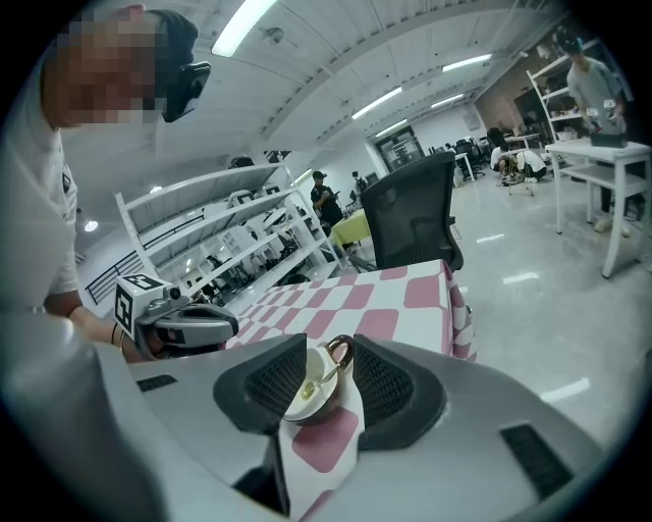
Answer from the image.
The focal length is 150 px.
1. If I'm looking through this camera, how far away is the black office chair at (414, 220)? I need it in cm.
Estimated at 57.3cm.
2. Does the camera see the spot at pixel (255, 294) from a shorter distance than the spot at pixel (382, 211)? (yes/no)
no
3. Find how much deeper the spot at pixel (423, 198) is than the spot at pixel (188, 310) in this image. I need it in cm.
Around 35.0cm deeper.
4. the depth at the spot at pixel (231, 254)? I need it in cm.
About 557.2cm.
5. I want to know how far the spot at pixel (302, 247) is from the camera. I need it in cm.
About 268.6cm.
